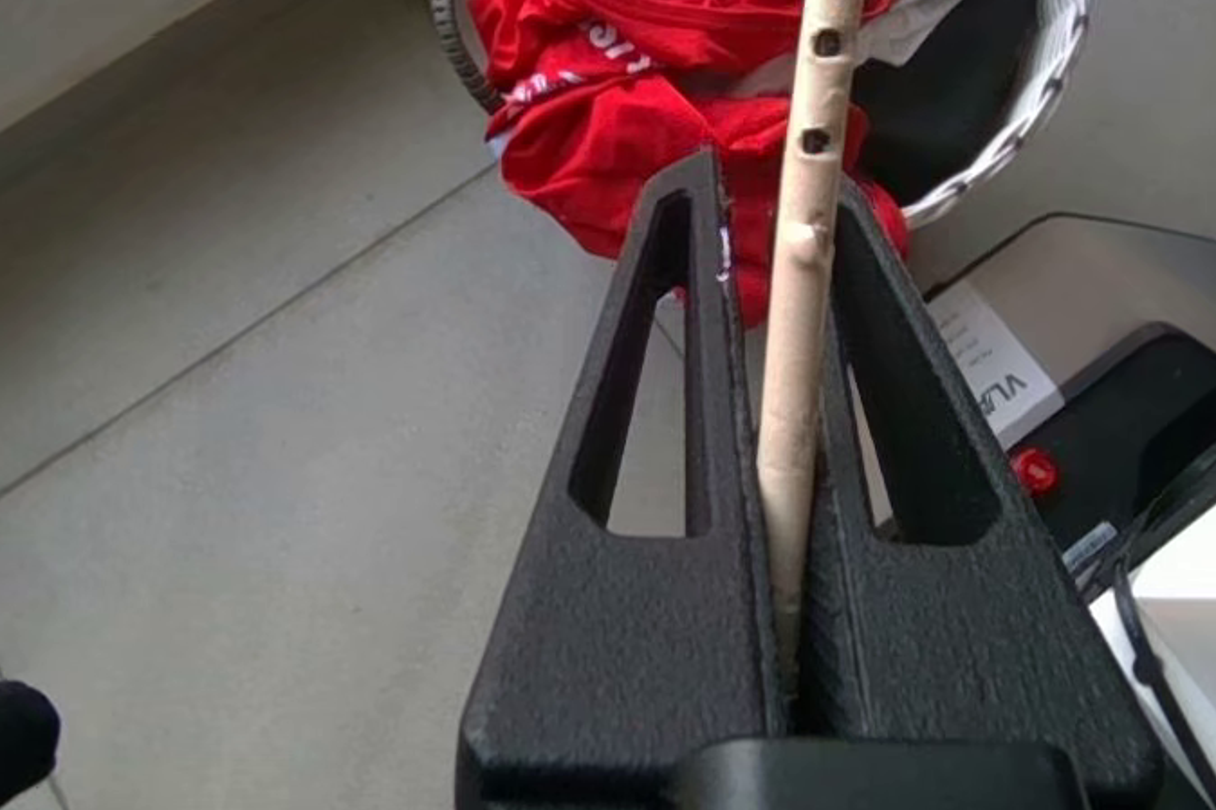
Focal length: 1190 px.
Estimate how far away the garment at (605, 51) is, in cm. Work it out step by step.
Real size ≈ 15.7 cm
Edges: (478, 37), (751, 69)
Size in pixels = √((751 - 478)² + (69 - 37)²) = 275 px
Depth = focal length × real size / size in pixels = 1190 × 15.7 / 275 = 67.9 cm
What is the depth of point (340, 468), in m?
0.99
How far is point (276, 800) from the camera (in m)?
0.92
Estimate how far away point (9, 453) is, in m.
1.00
